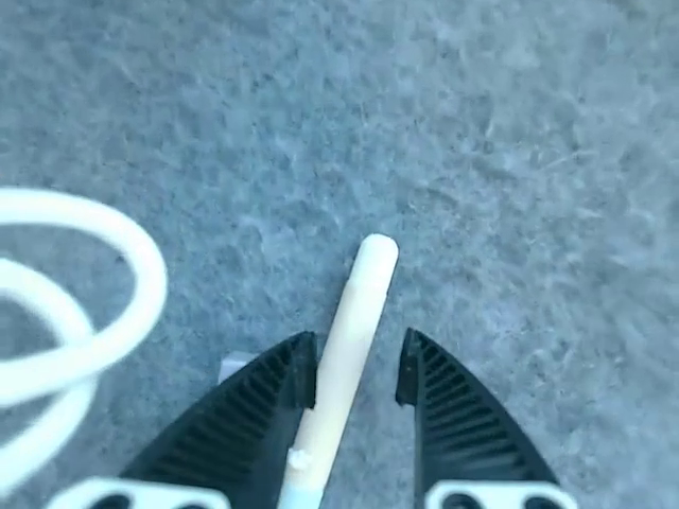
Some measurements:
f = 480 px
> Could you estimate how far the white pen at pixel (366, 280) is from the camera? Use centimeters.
13.3
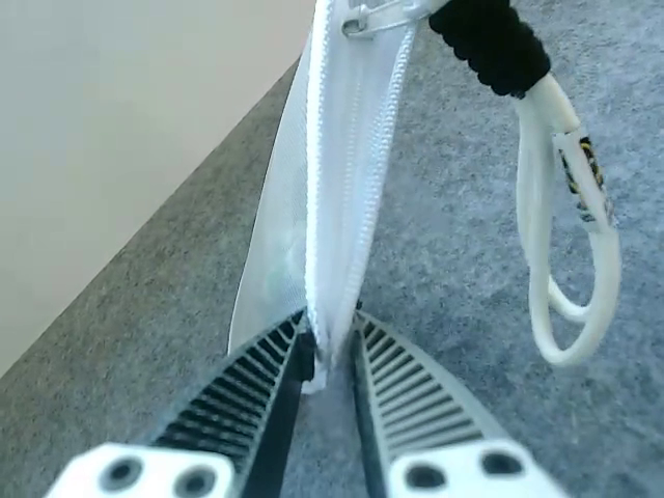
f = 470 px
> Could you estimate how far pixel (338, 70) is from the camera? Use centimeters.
11.8
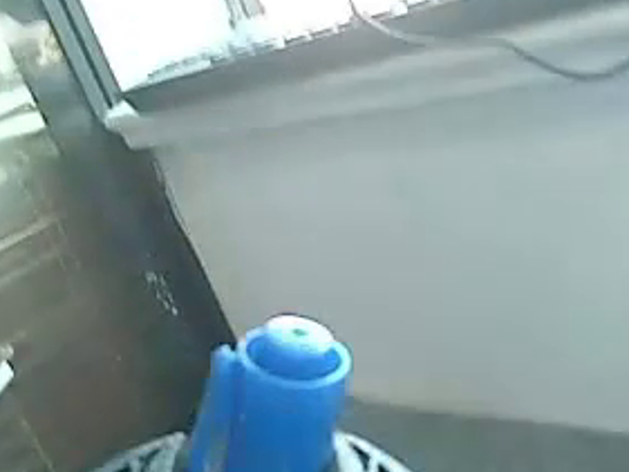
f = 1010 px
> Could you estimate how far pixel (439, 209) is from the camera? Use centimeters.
65.2
